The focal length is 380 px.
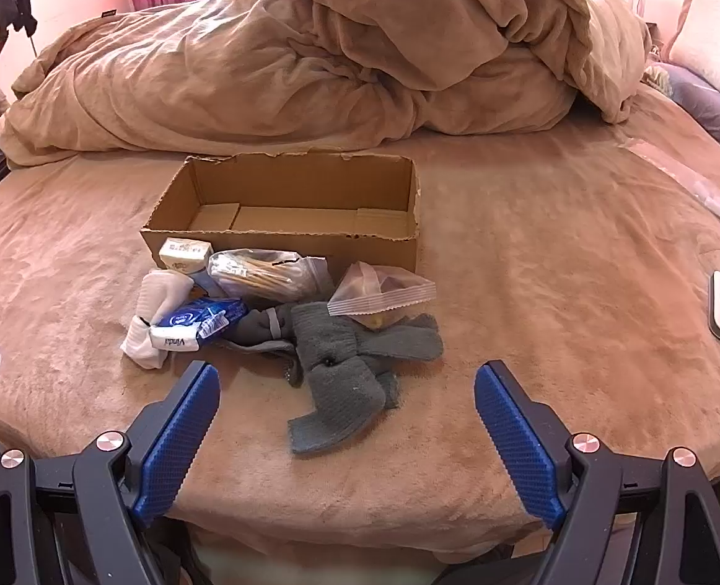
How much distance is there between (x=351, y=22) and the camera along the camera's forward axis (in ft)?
1.314

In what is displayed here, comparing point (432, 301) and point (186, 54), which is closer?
point (432, 301)

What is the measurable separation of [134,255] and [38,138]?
1.734 ft

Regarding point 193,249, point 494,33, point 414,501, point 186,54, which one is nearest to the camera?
point 414,501

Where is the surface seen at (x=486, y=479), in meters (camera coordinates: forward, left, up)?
(0.243, -0.092, -0.137)

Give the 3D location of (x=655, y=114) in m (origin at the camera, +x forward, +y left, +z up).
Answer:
(0.624, -0.707, 0.395)

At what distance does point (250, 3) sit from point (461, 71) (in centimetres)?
42.7

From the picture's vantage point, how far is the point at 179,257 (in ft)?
0.963

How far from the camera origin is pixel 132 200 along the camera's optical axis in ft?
1.495

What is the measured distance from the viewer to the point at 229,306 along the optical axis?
11.42 inches

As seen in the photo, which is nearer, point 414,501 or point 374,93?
point 414,501

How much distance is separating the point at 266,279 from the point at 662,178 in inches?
23.60

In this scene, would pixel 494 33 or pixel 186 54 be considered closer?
pixel 494 33

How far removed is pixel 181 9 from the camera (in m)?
0.621

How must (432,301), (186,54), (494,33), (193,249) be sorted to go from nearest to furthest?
(193,249), (432,301), (494,33), (186,54)

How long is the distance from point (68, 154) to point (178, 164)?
33.8 cm

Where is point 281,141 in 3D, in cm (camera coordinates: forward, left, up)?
(50.5, 11.1, 21.4)

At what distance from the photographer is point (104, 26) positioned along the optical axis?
62.0 centimetres

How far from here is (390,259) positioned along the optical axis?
1.007 ft

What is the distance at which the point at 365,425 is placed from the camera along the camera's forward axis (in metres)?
0.262

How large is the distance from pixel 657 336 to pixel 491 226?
216 mm

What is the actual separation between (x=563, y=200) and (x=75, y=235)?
0.652 metres

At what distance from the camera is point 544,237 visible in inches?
14.96
